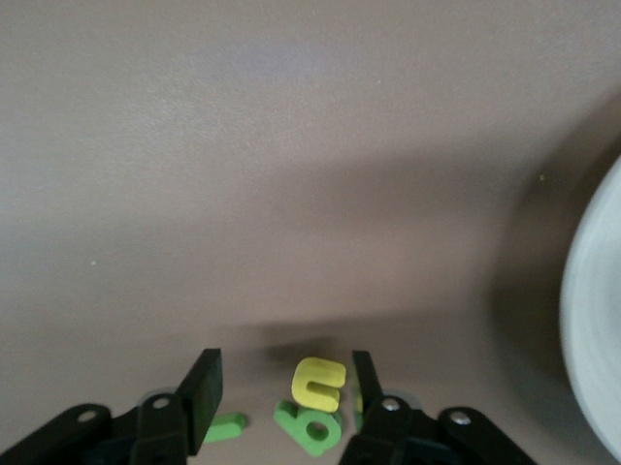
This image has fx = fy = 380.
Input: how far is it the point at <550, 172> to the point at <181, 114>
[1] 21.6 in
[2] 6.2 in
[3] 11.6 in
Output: [2]
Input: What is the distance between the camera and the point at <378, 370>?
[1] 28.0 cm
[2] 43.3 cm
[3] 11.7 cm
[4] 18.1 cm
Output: [4]
